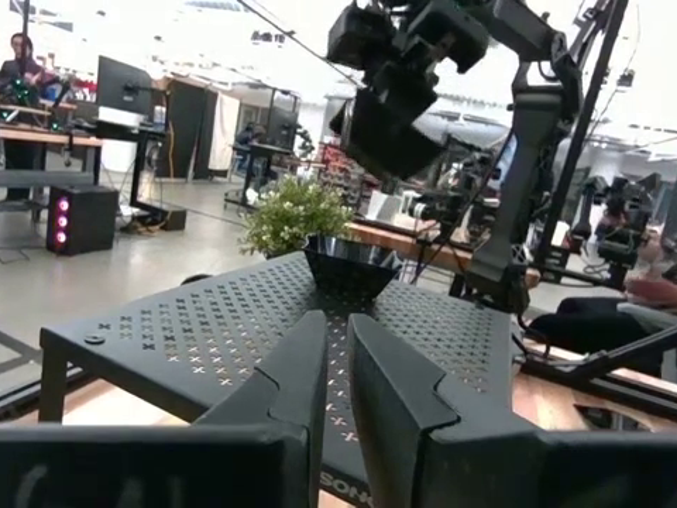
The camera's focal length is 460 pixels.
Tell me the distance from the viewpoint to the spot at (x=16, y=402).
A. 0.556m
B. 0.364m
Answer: B
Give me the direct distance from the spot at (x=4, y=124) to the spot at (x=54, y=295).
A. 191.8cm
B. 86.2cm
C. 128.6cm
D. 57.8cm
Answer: C
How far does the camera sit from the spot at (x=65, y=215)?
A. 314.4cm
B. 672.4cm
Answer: A
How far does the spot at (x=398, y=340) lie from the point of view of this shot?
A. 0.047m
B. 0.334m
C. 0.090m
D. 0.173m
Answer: C
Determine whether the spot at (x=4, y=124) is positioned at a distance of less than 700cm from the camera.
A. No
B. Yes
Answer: B
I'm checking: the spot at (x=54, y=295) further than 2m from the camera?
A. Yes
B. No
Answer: A
